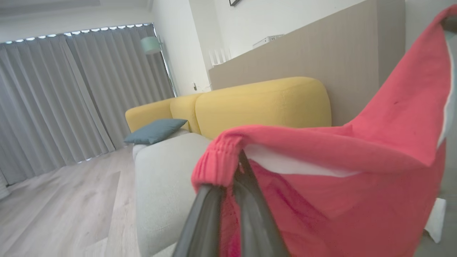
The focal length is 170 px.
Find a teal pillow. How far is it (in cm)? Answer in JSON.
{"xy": [156, 131], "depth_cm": 163.5}
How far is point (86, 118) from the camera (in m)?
2.987
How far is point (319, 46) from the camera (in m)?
0.758
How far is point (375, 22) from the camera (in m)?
0.563
